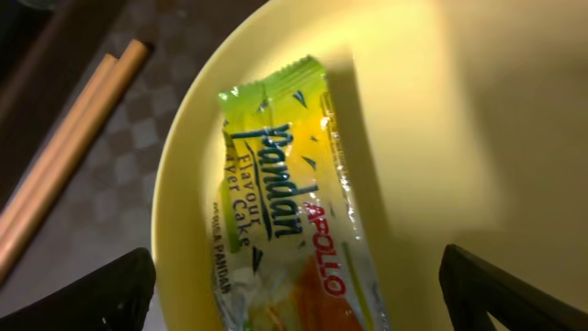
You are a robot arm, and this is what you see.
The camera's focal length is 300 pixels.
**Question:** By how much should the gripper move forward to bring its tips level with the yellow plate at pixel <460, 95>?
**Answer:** About 4.6 cm.

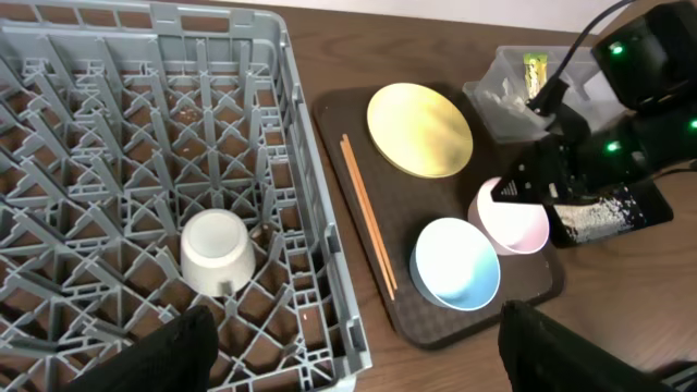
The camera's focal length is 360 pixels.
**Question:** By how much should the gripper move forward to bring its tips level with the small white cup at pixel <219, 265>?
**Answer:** About 18.3 cm.

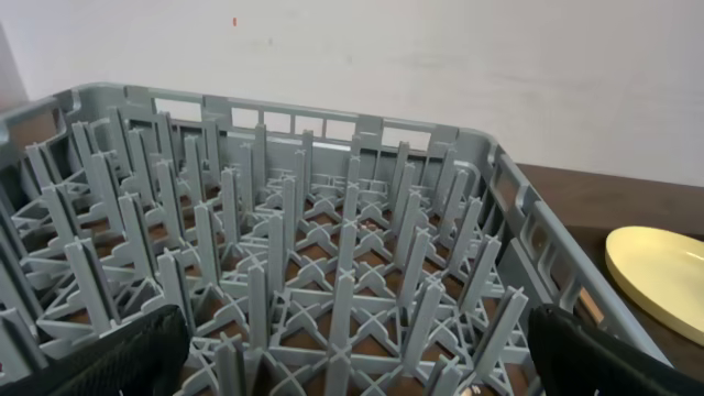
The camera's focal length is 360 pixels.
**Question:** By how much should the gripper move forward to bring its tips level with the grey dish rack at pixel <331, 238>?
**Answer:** About 24.8 cm.

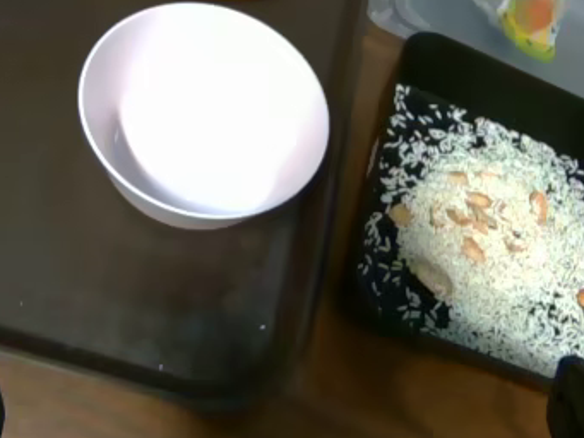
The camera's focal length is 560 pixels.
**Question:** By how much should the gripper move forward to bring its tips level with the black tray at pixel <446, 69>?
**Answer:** About 29.0 cm.

